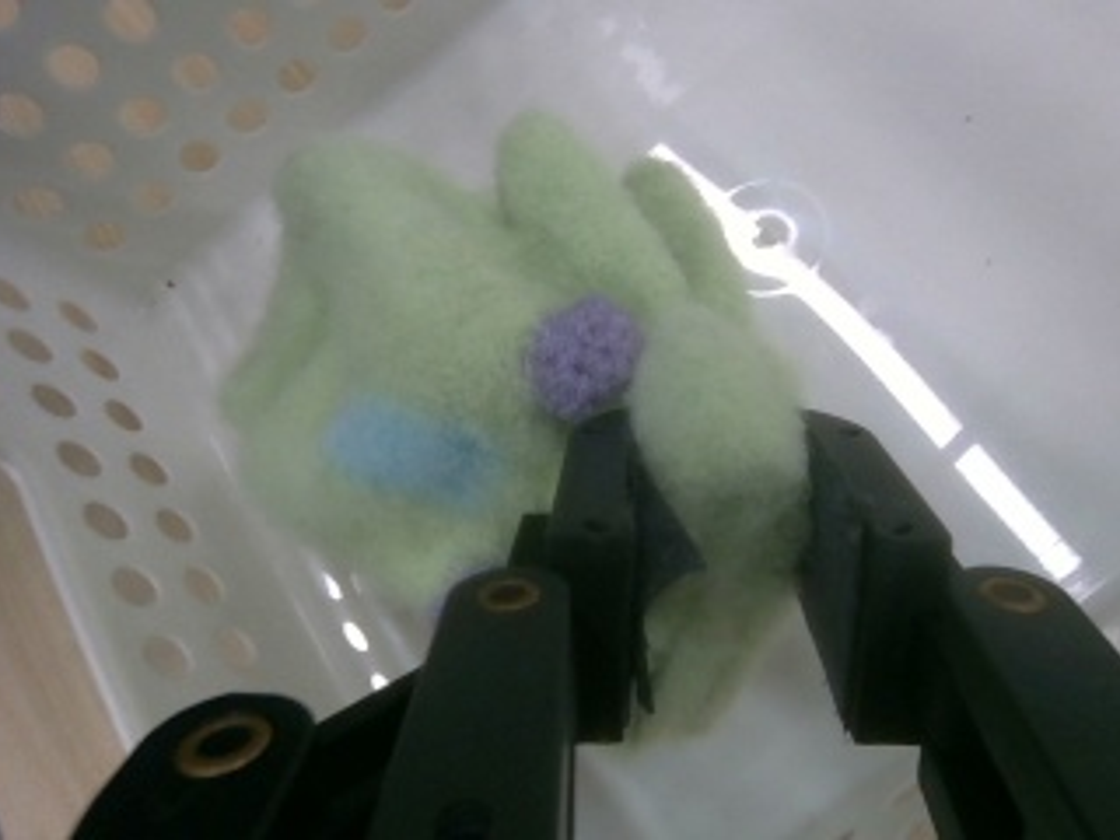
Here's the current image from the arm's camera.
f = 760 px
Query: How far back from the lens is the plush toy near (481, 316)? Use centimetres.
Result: approx. 8.9 centimetres
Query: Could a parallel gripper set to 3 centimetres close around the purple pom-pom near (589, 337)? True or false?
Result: true
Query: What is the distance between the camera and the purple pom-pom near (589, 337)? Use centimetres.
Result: approx. 8.9 centimetres
